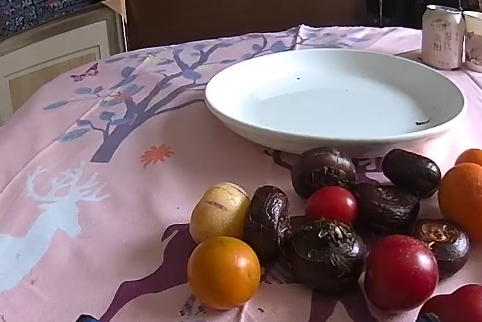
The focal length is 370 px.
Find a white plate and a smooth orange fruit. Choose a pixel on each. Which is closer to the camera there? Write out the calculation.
White plate: at (357, 102), depth ≈ 36.9 cm
Smooth orange fruit: at (223, 266), depth ≈ 17.9 cm
Depths: 17.9 < 36.9
Closer: smooth orange fruit
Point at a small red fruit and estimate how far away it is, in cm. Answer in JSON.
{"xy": [401, 264], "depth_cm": 16.4}
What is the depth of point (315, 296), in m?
0.195
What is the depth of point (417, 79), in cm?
37.6
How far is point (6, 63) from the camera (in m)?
1.090
